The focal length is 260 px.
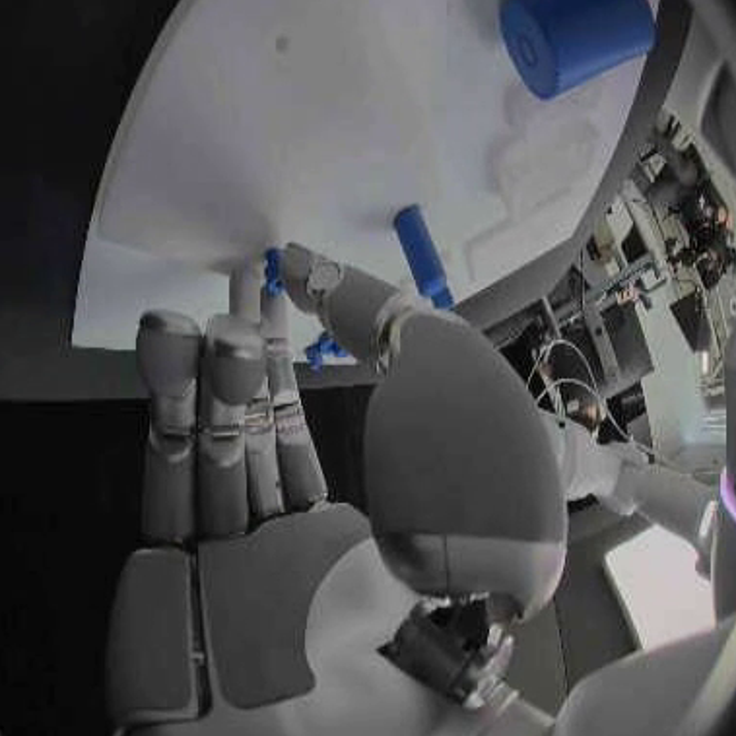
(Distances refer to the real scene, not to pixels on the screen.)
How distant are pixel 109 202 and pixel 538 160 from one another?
0.232 metres

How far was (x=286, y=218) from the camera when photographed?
0.346ft

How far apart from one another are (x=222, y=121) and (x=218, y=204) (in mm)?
31

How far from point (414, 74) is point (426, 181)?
55mm

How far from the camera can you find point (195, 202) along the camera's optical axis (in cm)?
7.5

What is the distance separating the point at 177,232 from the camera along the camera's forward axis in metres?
0.081

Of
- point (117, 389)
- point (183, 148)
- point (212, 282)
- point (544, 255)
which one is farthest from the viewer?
point (544, 255)

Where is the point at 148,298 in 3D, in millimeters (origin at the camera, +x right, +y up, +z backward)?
(-120, 31, -109)

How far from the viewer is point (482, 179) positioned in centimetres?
13.8

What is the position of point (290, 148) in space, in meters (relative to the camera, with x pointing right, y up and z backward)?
(-0.026, 0.062, -0.076)

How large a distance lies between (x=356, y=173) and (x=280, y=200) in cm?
3.4

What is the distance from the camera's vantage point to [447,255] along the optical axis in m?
0.216

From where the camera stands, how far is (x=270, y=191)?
0.088 m

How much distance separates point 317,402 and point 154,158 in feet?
1.881

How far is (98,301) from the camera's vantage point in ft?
0.292

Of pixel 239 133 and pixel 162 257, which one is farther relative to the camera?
pixel 162 257

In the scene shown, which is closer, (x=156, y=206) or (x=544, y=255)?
(x=156, y=206)

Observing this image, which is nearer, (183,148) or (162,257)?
(183,148)

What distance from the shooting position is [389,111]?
7.9 centimetres

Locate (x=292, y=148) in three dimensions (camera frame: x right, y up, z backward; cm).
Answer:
(-2.5, 6.3, -7.7)

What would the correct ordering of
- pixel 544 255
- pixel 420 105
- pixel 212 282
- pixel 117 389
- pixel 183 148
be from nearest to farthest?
pixel 183 148, pixel 420 105, pixel 212 282, pixel 117 389, pixel 544 255

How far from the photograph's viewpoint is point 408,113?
3.24 inches

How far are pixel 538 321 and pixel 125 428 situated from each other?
67.96 inches
